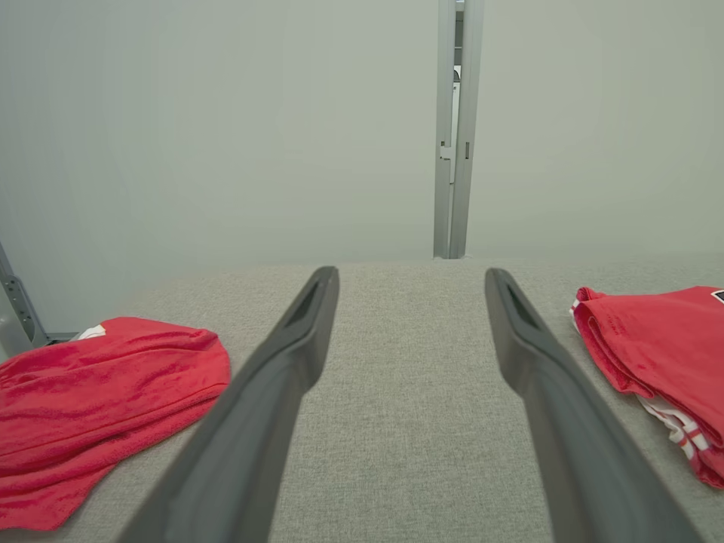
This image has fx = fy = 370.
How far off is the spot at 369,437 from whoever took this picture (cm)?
Depth: 27 cm.
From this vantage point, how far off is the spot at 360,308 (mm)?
The spot at 360,308 sits about 418 mm away.
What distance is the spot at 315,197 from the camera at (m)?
Roughly 0.82 m.
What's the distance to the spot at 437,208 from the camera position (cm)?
82 cm or so.
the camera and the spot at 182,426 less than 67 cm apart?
Yes
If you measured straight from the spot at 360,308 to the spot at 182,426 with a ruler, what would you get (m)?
It comes to 0.20 m.
